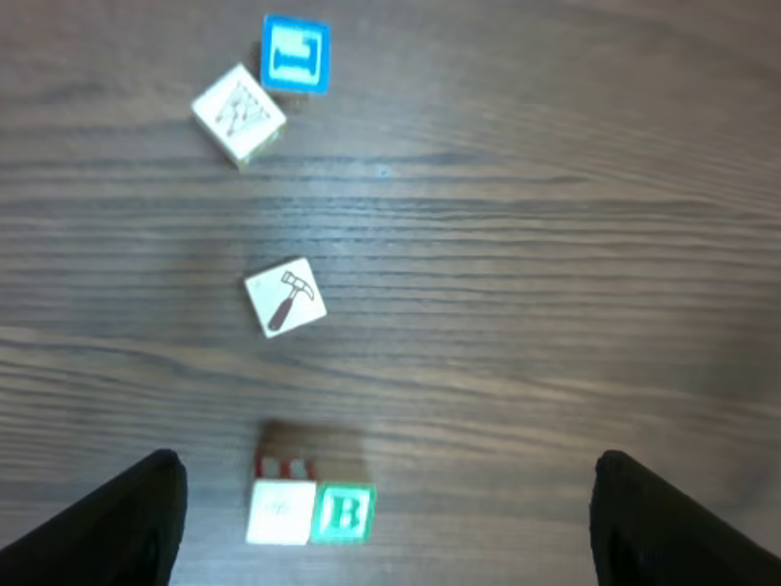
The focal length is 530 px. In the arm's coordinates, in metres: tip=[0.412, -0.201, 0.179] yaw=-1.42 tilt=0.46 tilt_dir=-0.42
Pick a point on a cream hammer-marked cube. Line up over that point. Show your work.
Cream hammer-marked cube: at (283, 287)
Spot straight below the gripper: (285, 334)
Error right in the image ≈ -0.003 m
Error up in the image ≈ 0.026 m
Image right, in the arm's axes = (cos(yaw), sin(yaw)) = (cos(-1.42), sin(-1.42)) = (0.150, -0.989)
Image up, in the arm's axes = (-sin(yaw), cos(yaw)) = (0.989, 0.150)
Move = error right × image right + error up × image up = -0.003 × (0.150, -0.989) + 0.026 × (0.989, 0.150) = (0.025, 0.007) m
Target = tip + move = (0.412, -0.201) + (0.025, 0.007) = (0.437, -0.194) m
Length of the move = √(0.025² + 0.007²) = 0.026 m
Already lined up (within 0.02 m)? 0.026 ≥ 0.02, so no
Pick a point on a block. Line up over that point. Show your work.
Block: at (236, 111)
Spot straight below the gripper: (285, 334)
Error right in the image ≈ -0.024 m
Error up in the image ≈ 0.103 m
Image right, in the arm's axes = (cos(yaw), sin(yaw)) = (cos(-1.42), sin(-1.42)) = (0.150, -0.989)
Image up, in the arm's axes = (-sin(yaw), cos(yaw)) = (0.989, 0.150)
Move = error right × image right + error up × image up = -0.024 × (0.150, -0.989) + 0.103 × (0.989, 0.150) = (0.098, 0.039) m
Target = tip + move = (0.412, -0.201) + (0.098, 0.039) = (0.510, -0.162) m
Length of the move = √(0.098² + 0.039²) = 0.105 m
Already lined up (within 0.02 m)? 0.105 ≥ 0.02, so no
